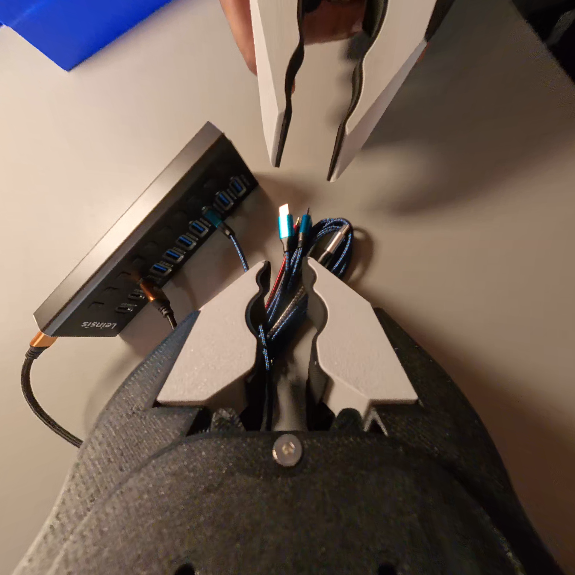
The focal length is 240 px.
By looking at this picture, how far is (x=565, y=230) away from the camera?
0.126 meters

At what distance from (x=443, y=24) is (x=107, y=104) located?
0.319m

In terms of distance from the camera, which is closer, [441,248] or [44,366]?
[441,248]

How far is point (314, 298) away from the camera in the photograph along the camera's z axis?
10.6 cm

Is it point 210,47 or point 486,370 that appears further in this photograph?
point 210,47

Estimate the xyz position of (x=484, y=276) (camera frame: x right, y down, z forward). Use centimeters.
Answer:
(10.8, -0.6, 13.3)

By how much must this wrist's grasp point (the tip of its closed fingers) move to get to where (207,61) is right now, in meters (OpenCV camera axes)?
(-0.077, -0.202, 0.080)

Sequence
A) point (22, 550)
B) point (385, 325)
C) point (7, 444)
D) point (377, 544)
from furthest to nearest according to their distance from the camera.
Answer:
point (7, 444) → point (22, 550) → point (385, 325) → point (377, 544)

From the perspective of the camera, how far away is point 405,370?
0.071 metres

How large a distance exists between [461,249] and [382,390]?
11.5 centimetres

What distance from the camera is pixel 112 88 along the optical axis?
26.7 centimetres

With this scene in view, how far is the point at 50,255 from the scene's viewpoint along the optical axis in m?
0.240

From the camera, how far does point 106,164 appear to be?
244 mm

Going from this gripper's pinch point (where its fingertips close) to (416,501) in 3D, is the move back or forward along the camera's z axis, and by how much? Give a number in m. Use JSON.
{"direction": "back", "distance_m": 0.109}

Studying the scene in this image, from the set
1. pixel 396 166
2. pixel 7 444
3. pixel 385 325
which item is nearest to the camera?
pixel 385 325

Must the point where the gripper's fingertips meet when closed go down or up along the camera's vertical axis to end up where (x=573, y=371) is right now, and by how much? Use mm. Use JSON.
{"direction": "down", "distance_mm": 55}

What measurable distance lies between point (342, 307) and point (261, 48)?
0.393 feet

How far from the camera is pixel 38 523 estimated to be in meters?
0.181

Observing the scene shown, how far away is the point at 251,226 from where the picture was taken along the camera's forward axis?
18.2 centimetres

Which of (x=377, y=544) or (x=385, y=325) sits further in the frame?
(x=385, y=325)

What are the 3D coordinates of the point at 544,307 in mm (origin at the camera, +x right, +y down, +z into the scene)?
(130, 10, 123)

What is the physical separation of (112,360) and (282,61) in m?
0.226

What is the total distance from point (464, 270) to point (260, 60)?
0.489 feet

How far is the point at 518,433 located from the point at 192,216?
0.709 feet

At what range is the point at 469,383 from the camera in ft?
0.410

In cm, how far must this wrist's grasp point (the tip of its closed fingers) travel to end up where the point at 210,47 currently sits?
24.5

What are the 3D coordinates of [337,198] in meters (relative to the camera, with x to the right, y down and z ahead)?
(0.034, -0.062, 0.167)
